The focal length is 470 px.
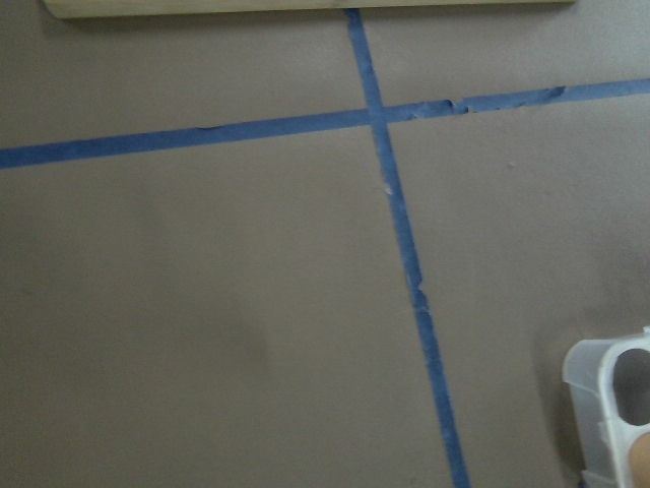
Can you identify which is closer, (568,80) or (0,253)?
(0,253)

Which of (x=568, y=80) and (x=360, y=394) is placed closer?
(x=360, y=394)

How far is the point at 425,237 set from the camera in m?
0.282

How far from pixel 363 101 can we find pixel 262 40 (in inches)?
2.68

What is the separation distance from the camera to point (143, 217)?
25.0 cm

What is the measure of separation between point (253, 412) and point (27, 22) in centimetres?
23.8

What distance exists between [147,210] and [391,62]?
0.555 ft

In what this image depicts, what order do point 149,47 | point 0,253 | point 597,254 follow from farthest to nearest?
1. point 597,254
2. point 149,47
3. point 0,253

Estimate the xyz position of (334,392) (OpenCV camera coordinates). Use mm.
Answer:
(5, 80, 260)

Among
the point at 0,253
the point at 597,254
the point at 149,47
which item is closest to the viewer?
the point at 0,253

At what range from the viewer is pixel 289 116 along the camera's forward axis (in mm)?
273

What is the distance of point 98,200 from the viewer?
9.70 inches

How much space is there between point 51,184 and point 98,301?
0.065m

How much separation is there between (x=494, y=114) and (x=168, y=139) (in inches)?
7.87

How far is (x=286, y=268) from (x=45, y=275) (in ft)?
0.401

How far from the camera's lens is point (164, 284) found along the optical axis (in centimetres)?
24.8

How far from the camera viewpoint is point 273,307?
0.259m

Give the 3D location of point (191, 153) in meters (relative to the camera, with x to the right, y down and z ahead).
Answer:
(-0.073, -0.051, 0.259)

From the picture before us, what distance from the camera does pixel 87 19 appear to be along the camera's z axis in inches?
10.04

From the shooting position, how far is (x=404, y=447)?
0.867 feet

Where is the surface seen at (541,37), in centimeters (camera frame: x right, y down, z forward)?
(14.5, -14.1, 31.6)

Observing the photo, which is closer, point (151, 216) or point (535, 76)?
point (151, 216)

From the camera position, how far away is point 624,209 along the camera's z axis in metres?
0.314
